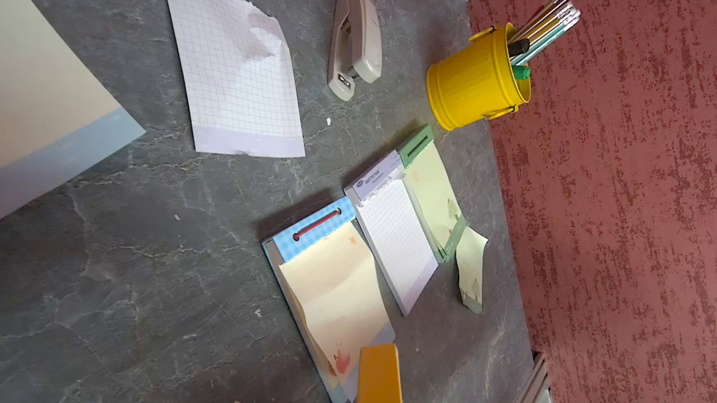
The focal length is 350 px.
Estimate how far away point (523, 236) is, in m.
0.747
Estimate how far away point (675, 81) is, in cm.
56.8
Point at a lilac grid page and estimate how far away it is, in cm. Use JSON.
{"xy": [230, 42], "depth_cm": 25.9}
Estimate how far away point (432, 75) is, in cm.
50.2
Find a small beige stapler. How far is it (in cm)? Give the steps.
Position in the image: (356, 42)
Edges: (330, 43), (380, 43)
Span in pixels = 380 - 330 = 50 px
Actual span ~ 5.1 cm
Distance from the camera = focal length * actual span / span in pixels = 350 * 5.1 / 50 = 35.7 cm
